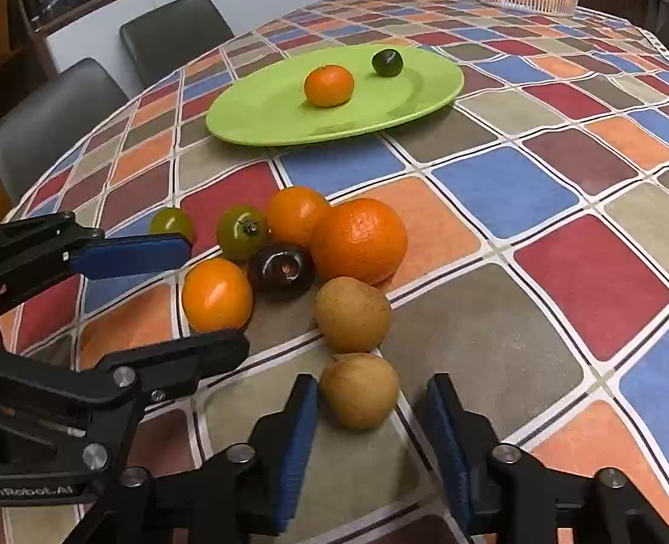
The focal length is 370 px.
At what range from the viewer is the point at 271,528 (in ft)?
0.21

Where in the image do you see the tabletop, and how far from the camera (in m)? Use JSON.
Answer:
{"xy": [577, 255], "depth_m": 0.151}

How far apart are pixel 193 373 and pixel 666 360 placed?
0.612 feet

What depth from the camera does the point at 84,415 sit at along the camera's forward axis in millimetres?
79

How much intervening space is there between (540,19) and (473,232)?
0.65m

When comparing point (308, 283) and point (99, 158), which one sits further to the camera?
point (99, 158)

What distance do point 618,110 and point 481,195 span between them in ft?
0.72

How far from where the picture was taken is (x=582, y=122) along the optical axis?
23.0 centimetres

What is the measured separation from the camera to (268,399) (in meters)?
0.14

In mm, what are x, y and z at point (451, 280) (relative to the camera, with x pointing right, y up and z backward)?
(51, -4, -156)

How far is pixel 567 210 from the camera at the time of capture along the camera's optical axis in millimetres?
171

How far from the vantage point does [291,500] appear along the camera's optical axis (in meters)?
0.07

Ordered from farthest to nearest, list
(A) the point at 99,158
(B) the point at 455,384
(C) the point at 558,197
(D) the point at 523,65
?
(A) the point at 99,158
(D) the point at 523,65
(C) the point at 558,197
(B) the point at 455,384

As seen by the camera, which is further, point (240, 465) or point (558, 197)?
point (558, 197)

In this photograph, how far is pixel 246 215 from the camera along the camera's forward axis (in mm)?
174

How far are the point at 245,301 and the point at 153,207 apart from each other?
14.6cm

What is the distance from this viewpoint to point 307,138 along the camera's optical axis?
0.22m

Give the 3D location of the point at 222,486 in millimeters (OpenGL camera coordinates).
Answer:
(-25, -45, -67)
